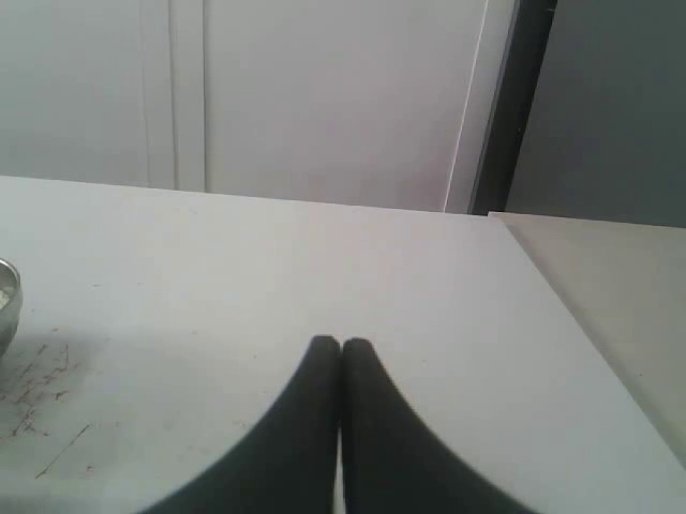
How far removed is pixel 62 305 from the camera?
461 millimetres

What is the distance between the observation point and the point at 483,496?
0.197 ft

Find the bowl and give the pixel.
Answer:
[6, 305]

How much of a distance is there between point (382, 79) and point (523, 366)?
0.46 m

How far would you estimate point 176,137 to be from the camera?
2.552ft

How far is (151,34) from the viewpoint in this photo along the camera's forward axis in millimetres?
718

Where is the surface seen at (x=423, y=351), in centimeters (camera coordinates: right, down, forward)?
(6.7, 9.5, 43.0)

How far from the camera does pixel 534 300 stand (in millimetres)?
512

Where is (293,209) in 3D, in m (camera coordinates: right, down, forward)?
(-0.062, -0.032, 0.675)

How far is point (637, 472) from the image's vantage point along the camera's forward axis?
33.4cm

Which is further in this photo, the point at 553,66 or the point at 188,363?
the point at 553,66

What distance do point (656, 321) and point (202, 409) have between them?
421 millimetres

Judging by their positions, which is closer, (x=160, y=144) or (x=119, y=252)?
(x=119, y=252)

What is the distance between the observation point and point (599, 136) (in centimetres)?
75.1

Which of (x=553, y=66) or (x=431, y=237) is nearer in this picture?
(x=431, y=237)

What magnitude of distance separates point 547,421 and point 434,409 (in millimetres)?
78

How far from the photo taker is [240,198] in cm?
69.9

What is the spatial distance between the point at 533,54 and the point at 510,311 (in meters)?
0.39
